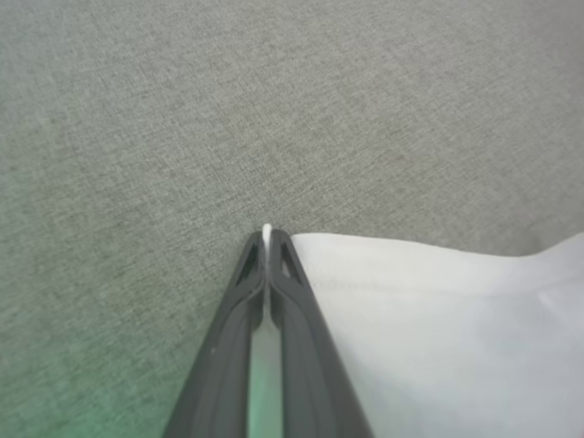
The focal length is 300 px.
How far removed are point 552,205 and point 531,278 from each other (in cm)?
4.2

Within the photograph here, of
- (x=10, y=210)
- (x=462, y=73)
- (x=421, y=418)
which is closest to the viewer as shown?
(x=10, y=210)

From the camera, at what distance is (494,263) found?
0.408 ft

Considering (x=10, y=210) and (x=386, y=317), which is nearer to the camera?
(x=10, y=210)

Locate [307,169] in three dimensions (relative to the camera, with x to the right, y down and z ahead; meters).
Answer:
(0.005, -0.018, 0.108)

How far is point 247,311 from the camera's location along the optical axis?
7.5 centimetres

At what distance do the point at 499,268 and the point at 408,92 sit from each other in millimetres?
83

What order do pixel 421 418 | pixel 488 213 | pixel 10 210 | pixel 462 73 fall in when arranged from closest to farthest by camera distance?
pixel 10 210
pixel 421 418
pixel 488 213
pixel 462 73

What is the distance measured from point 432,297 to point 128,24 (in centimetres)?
15.8

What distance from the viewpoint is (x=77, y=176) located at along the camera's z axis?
0.276 feet

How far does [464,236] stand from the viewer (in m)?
0.122

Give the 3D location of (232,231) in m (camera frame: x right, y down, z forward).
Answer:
(-0.019, 0.004, 0.093)

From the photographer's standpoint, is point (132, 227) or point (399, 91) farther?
point (399, 91)

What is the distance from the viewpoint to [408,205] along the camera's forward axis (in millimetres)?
117

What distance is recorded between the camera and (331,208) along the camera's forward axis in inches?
4.19

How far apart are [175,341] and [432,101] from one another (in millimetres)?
142

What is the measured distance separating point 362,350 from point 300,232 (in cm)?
4.6

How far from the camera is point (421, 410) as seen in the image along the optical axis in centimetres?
10.0

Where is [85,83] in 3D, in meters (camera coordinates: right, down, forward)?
(-0.072, -0.048, 0.097)

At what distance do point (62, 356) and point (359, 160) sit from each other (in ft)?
0.374

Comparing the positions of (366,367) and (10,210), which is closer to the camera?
(10,210)

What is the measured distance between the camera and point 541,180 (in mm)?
146

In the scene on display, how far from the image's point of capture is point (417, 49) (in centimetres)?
14.9
